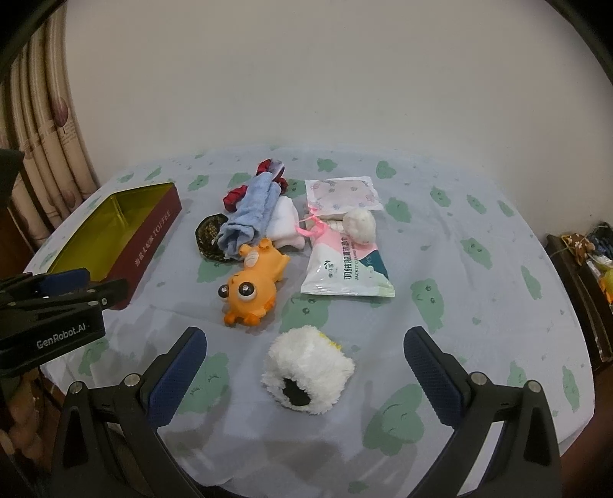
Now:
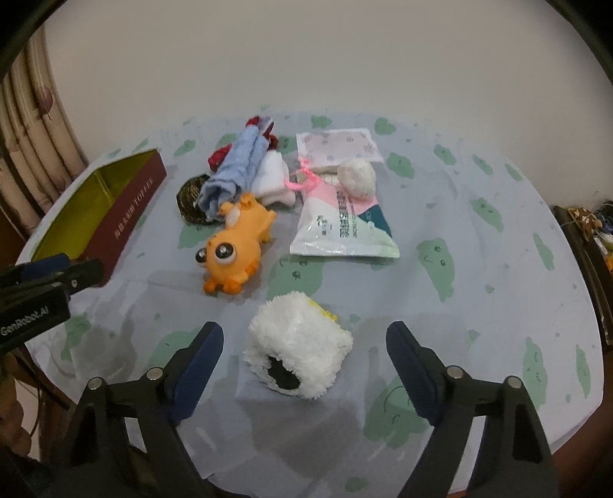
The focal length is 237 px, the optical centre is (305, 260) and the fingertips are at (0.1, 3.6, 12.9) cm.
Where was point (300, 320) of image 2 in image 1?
[312, 348]
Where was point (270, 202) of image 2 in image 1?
[282, 245]
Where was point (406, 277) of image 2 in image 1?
[400, 313]
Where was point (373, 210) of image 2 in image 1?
[373, 255]
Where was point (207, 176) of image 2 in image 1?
[224, 216]
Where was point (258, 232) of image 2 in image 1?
[273, 273]
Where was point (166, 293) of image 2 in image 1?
[189, 321]
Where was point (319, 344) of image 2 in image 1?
[327, 368]
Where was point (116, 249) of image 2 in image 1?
[136, 275]
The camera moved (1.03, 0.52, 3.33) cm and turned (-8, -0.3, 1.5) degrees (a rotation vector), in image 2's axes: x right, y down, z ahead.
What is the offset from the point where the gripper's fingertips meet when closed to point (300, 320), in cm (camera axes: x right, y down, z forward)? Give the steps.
Same point in image 1: (312, 348)
Lens distortion: small
Without the rotation = (312, 348) rotated by (8, 0.3, -1.5) degrees = (315, 312)
Disparity in x = 315 - 300 = 15 px
Pixels from centre = 315 - 305 = 10 px
Depth = (focal length · move right - pixels from centre · move ahead) / disparity = (237 · 1.03 - 10 · 3.33) / 15 = (244.11 - 33.3) / 15 = 210.81 / 15 = 14.1 cm
Right of the camera = (x - centre x) · depth / focal length = (300 - 305) · 14.1 / 237 = -0.3 cm
Down from the camera = (y - centre y) · depth / focal length = (320 - 260) · 14.1 / 237 = 3.6 cm
Offset = (right, down, depth) - fingertips = (-0.3, 3.6, 14.1) - (0.1, 3.6, 12.9) = (-0.4, 0.0, 1.2) cm
Between the fingers? maybe
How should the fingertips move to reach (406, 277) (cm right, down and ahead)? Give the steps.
Same point in image 1: (400, 313)
Lens distortion: small
Without the rotation = (400, 313) rotated by (8, 0.3, -1.5) degrees = (400, 277)
Disparity in x = 400 - 406 = -6 px, too small to triangulate
Depth ≈ 19.7 cm
Right of the camera ≈ 9.0 cm
Down from the camera ≈ 1.5 cm
Offset = (right, down, depth) - fingertips = (9.0, 1.5, 19.7) - (0.1, 3.6, 12.9) = (8.9, -2.1, 6.8) cm
Between the fingers? no
